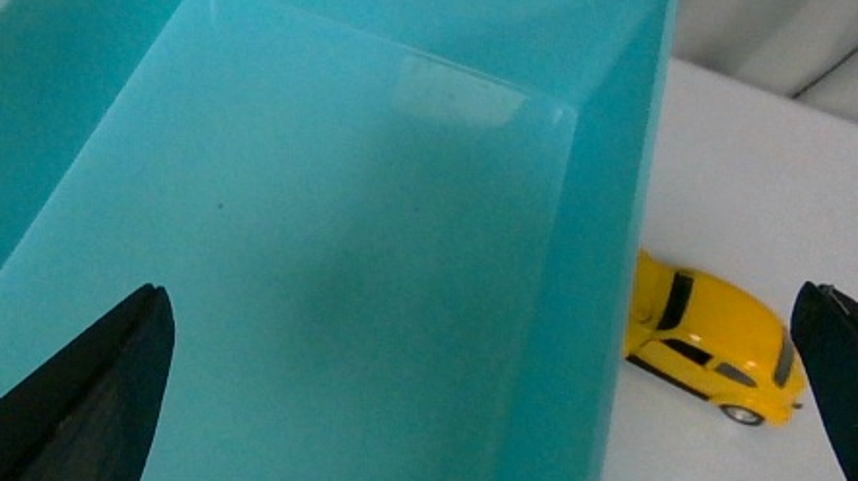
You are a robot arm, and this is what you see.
Q: To line up with the turquoise plastic bin at (307, 92), should the gripper head left or head right?
A: Left
Q: Sideways direction to move the gripper toward the yellow toy?
A: Right
Q: If the goal is to widen the gap to the yellow toy, should the gripper travel up or down in the image?
A: Up
Q: Vertical direction only, in the image: which way is the turquoise plastic bin at (307, 92) from the yellow toy, up or down?
A: Up
